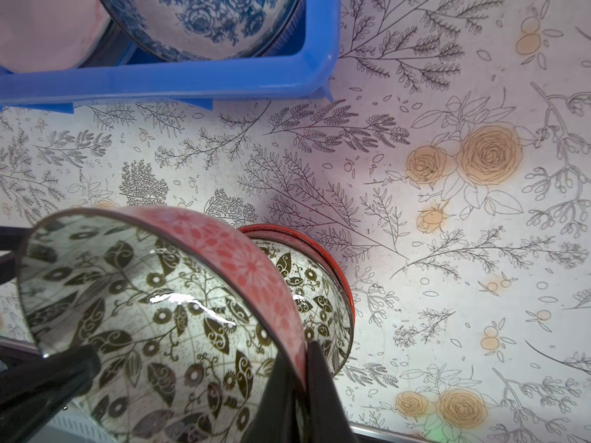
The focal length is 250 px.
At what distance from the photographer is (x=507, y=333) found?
7.68 inches

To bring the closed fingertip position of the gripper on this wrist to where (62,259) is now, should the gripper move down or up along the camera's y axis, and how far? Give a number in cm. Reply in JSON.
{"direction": "up", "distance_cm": 3.5}

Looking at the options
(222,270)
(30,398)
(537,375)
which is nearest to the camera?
(222,270)

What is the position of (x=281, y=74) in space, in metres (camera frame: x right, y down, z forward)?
(-0.006, -0.057, 0.102)

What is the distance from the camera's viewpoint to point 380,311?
21.9cm

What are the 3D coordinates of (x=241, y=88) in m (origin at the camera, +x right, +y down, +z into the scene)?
(-0.023, -0.054, 0.108)

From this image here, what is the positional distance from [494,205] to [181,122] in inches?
10.42

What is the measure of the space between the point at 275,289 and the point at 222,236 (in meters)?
0.02

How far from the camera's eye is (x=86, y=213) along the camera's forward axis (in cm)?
7.8

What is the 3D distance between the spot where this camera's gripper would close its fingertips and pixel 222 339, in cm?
6.2

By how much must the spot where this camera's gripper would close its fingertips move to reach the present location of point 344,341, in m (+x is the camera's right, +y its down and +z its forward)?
(0.032, 0.028, 0.075)

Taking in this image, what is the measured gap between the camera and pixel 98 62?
0.19 metres

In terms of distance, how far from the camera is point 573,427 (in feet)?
0.65

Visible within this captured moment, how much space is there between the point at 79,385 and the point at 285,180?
166 mm

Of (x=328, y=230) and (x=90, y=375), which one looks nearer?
(x=90, y=375)

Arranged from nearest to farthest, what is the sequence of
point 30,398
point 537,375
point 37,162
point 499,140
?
point 30,398, point 499,140, point 537,375, point 37,162

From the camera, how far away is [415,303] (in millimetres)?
209

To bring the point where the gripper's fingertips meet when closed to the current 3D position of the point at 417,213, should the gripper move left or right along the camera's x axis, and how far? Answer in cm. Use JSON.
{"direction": "right", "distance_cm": 9.4}

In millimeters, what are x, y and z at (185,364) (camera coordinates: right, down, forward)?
(-60, 73, 140)

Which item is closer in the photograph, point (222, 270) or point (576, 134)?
point (222, 270)

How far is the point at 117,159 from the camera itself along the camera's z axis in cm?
25.7

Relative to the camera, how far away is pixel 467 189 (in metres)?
0.18

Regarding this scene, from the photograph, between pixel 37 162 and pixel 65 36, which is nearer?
pixel 65 36

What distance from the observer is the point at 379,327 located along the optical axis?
22.2cm

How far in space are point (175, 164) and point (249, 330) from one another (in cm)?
17.4

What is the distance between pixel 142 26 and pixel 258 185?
12.2cm

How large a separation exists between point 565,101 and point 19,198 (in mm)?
531
